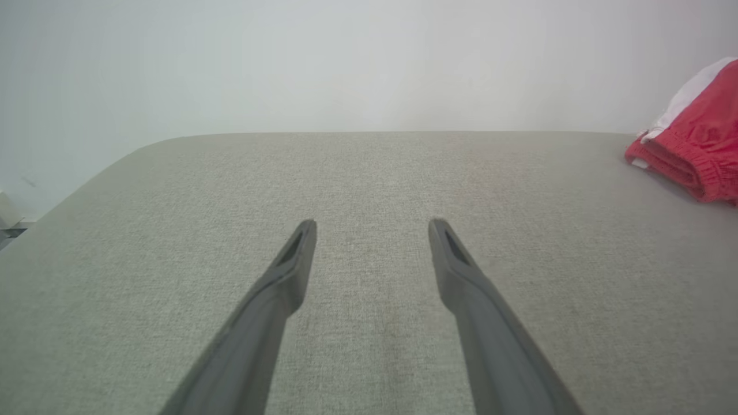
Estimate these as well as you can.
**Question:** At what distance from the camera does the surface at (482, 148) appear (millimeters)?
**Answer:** I'd estimate 371 mm.

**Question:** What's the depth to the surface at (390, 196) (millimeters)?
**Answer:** Looks like 272 mm.

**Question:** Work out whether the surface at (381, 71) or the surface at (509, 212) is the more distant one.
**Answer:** The more distant is the surface at (381, 71).

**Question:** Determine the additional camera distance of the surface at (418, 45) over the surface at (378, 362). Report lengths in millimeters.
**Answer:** I'd say 361 mm.

